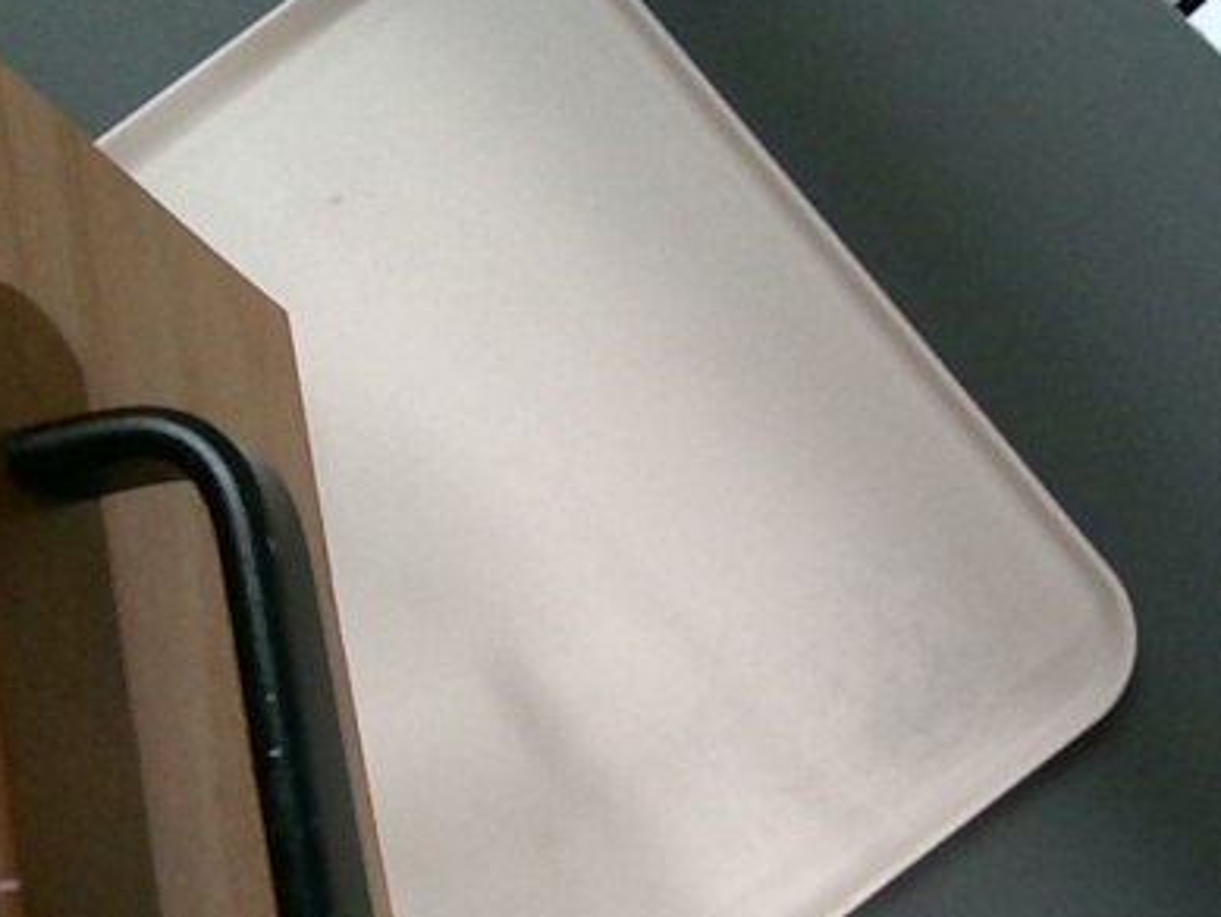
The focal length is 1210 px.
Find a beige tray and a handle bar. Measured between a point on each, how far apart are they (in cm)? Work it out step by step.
Beige tray: at (645, 557), depth ≈ 41.7 cm
Handle bar: at (287, 742), depth ≈ 14.1 cm
Gap across the image ≈ 3.3 cm
Depth gap = 41.7 - 14.1 = 27.6 cm
Total distance = √(gap across the image² + depth gap²) = √(3.3² + 27.6²) = 27.8 cm
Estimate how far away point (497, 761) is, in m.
0.410
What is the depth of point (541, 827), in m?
0.406
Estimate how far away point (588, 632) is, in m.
0.415
